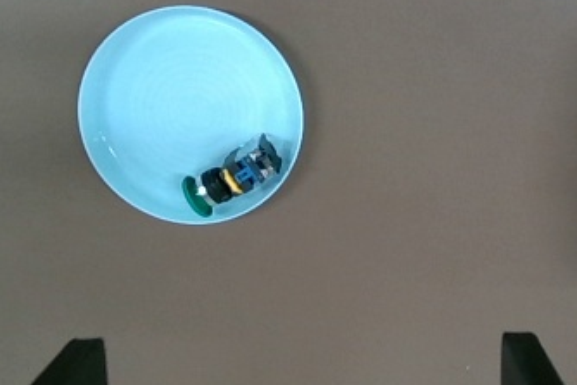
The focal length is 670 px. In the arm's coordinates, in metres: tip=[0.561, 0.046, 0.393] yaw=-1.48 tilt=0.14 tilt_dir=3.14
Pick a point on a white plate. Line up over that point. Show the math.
White plate: at (185, 83)
Going straight down, the gripper lands at: (344, 62)
Offset right in the image ~ -0.132 m
Offset up in the image ~ -0.016 m
Image right, in the arm's axes = (cos(yaw), sin(yaw)) = (cos(-1.48), sin(-1.48)) = (0.091, -0.996)
Image up, in the arm's axes = (-sin(yaw), cos(yaw)) = (0.996, 0.091)
Move = offset right * image right + offset up * image up = -0.132 * (0.091, -0.996) + (-0.016) * (0.996, 0.091) = (-0.028, 0.130) m
New position = tip + move = (0.561, 0.046) + (-0.028, 0.130) = (0.533, 0.176) m
Distance to move = sqrt((-0.028)**2 + 0.130**2) = 0.133 m
Lined up before moving (within 0.02 m)? 0.133 >= 0.02, so no
